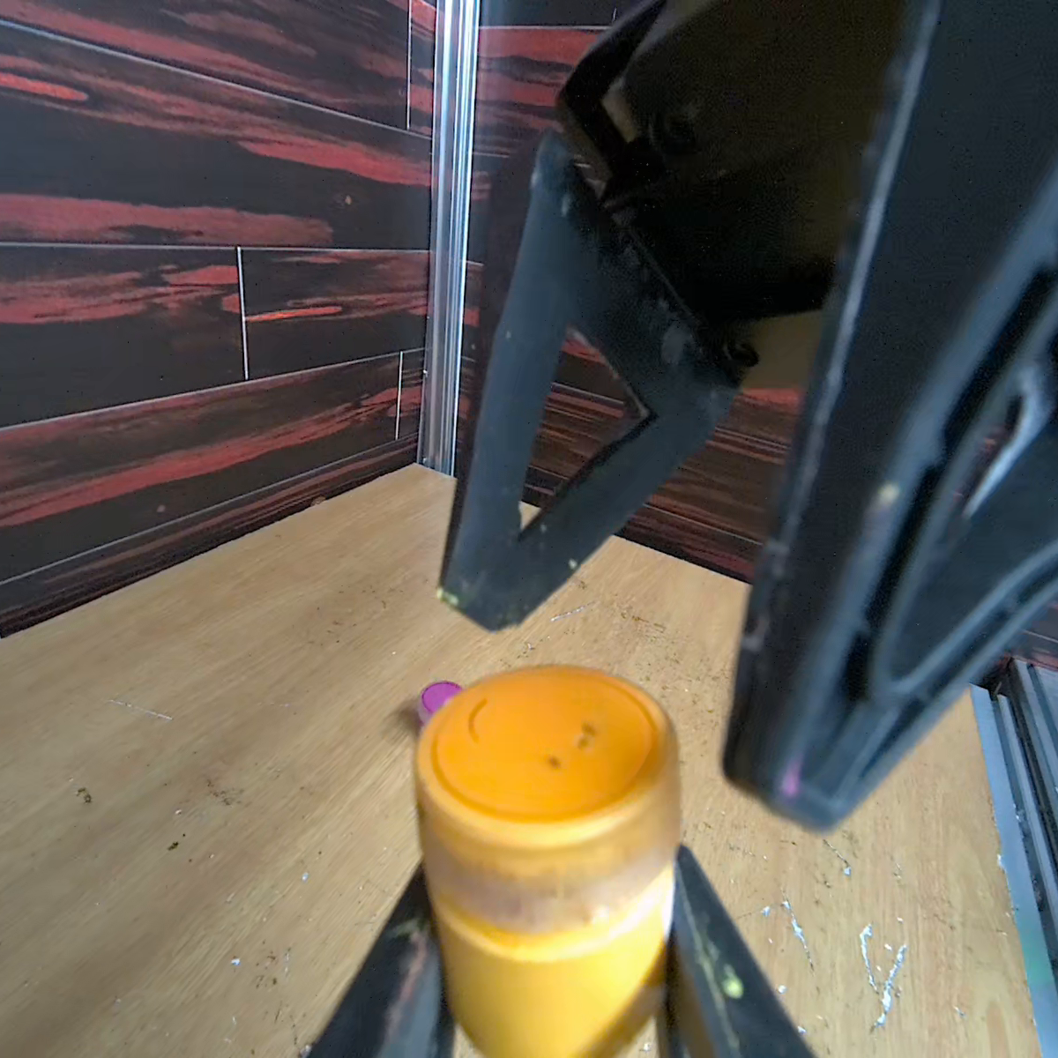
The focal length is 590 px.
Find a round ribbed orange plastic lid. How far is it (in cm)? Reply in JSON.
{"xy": [545, 740], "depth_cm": 7.3}
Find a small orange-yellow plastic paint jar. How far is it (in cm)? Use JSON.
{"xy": [551, 813], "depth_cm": 6.4}
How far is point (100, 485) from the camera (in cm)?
47.4
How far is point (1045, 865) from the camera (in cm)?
41.0
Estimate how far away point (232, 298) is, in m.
0.519
